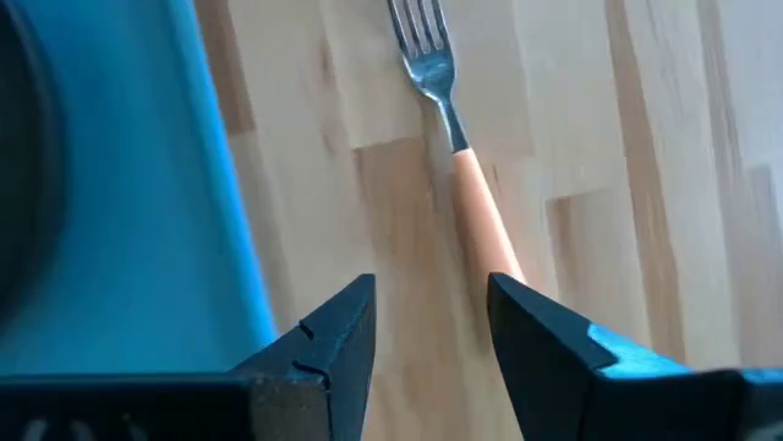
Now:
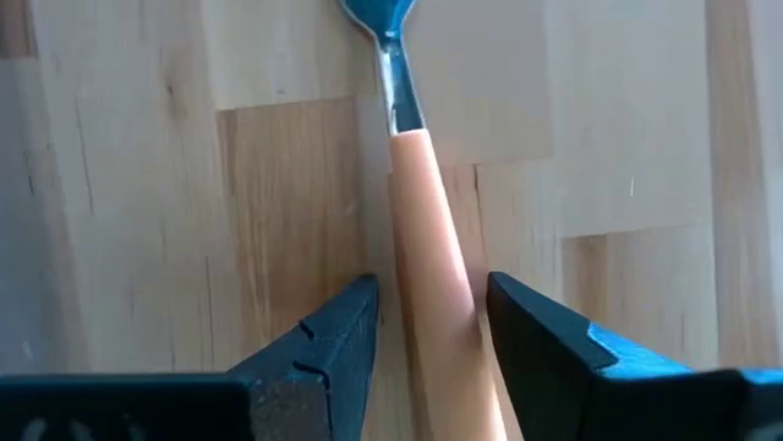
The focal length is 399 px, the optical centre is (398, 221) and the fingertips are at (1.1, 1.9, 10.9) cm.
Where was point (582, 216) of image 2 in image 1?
[555, 189]
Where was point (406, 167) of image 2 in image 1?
[463, 172]
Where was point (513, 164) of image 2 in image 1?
[515, 163]
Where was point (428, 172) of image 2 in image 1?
[476, 174]
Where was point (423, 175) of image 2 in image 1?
[473, 176]
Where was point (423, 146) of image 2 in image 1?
[471, 159]
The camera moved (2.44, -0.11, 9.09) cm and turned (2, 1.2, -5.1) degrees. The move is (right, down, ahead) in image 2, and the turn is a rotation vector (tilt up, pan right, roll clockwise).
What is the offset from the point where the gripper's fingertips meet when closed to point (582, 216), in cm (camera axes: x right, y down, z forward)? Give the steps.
Match in image 1: (555, 189)
Lens distortion: small
With the camera's turn undone = (555, 189) rotated by (-2, -1.2, 5.1) degrees = (547, 217)
Shift in x = 547 - 582 = -35 px
Pixels from centre = 547 - 398 = 149 px
Depth = (focal length * move right - pixels from centre * move ahead) / shift = (399 * 2.44 - 149 * 9.09) / (-35) = (973.56 - 1354.41) / (-35) = -380.85 / (-35) = 10.9 cm
Right of the camera = (x - centre x) * depth / focal length = (582 - 398) * 10.9 / 399 = 5.0 cm
Down from the camera = (y - centre y) * depth / focal length = (216 - 221) * 10.9 / 399 = -0.1 cm
From the fingertips = (right, down, depth) - fingertips = (5.0, -0.1, 10.9) - (1.1, 1.9, 10.9) = (3.9, -2.0, 0.0) cm
Between the fingers? no
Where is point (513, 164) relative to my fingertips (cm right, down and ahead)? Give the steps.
Match in image 1: (515, 163)
Lens distortion: small
With the camera's turn undone = (515, 163) rotated by (-2, -1.2, 5.1) degrees = (510, 188)
Shift in y = 188 - 164 = 24 px
Pixels from centre = 188 - 221 = -33 px
Depth = (focal length * move down - pixels from centre * move ahead) / shift = (399 * (-0.11) - (-33) * 9.09) / 24 = (-43.89 - (-299.97)) / 24 = 256.08 / 24 = 10.7 cm
Right of the camera = (x - centre x) * depth / focal length = (513 - 398) * 10.7 / 399 = 3.1 cm
Down from the camera = (y - centre y) * depth / focal length = (164 - 221) * 10.7 / 399 = -1.5 cm
From the fingertips = (right, down, depth) - fingertips = (3.1, -1.5, 10.7) - (1.1, 1.9, 10.9) = (2.0, -3.4, -0.2) cm
Between the fingers? no
